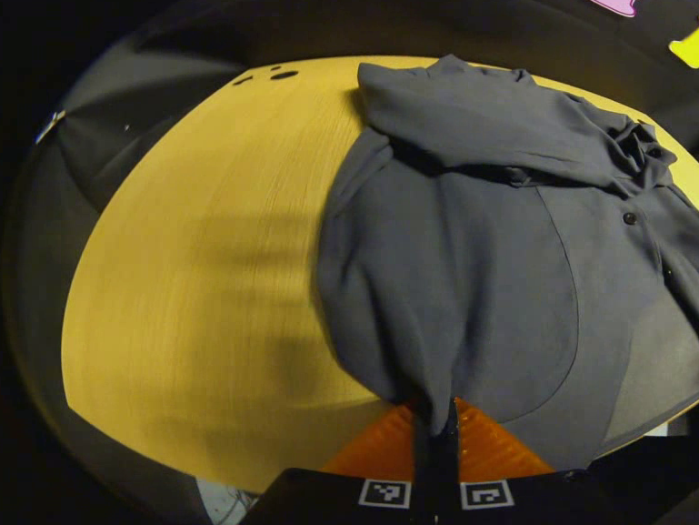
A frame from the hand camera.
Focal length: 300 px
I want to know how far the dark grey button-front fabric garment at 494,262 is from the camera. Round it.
17cm
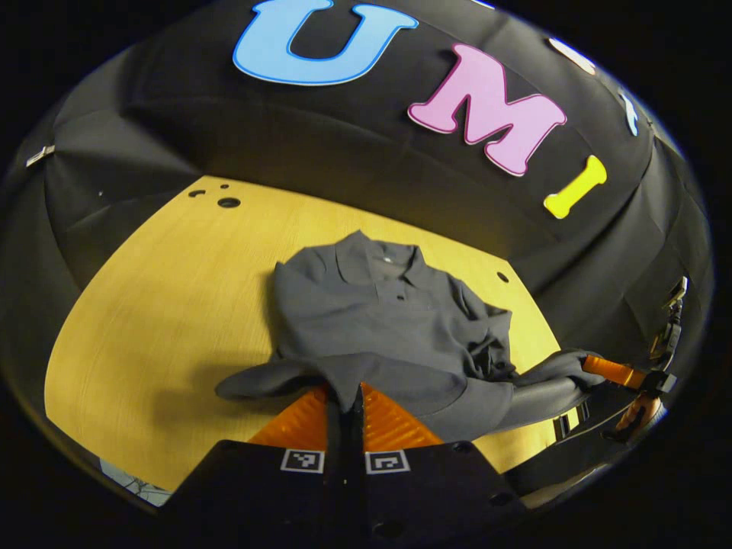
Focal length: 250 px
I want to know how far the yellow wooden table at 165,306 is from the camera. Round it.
24cm
